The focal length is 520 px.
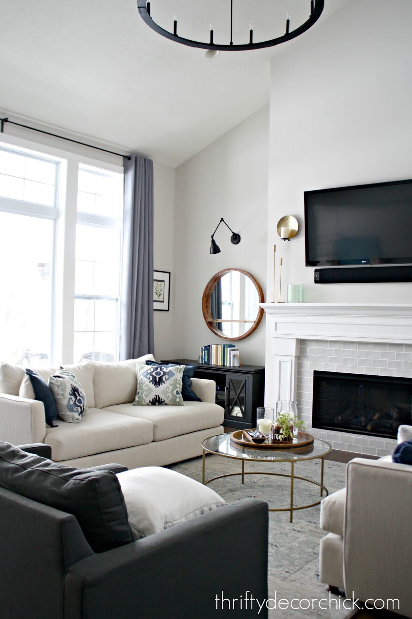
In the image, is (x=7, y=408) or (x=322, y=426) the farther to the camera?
(x=322, y=426)

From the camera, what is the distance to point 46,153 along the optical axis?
4941 mm

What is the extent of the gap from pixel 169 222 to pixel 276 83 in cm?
209

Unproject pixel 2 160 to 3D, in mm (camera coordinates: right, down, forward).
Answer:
(-1863, -1361, 4719)

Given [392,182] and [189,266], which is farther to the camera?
[189,266]

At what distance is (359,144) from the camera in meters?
4.43

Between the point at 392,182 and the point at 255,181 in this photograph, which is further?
the point at 255,181

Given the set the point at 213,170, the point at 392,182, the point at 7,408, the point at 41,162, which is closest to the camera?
the point at 7,408

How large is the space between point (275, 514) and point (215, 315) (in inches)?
123

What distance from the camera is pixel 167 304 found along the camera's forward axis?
628 cm

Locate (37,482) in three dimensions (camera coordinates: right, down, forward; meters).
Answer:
(-0.47, 0.48, 1.43)

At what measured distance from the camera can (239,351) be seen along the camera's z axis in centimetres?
568

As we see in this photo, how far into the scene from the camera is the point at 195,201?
616 cm

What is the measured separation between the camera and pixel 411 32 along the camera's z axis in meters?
4.18

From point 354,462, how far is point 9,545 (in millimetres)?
1238

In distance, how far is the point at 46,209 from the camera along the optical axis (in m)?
5.04

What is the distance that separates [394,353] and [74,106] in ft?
11.9

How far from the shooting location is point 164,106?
16.9 feet

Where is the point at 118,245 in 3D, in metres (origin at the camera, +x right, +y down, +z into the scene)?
(-0.98, -0.71, 5.75)

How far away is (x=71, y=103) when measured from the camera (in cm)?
479

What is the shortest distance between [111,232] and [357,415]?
3187 millimetres

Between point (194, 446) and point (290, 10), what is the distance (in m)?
3.62

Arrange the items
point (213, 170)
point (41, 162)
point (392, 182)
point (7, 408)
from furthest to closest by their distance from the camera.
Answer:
point (213, 170)
point (41, 162)
point (392, 182)
point (7, 408)
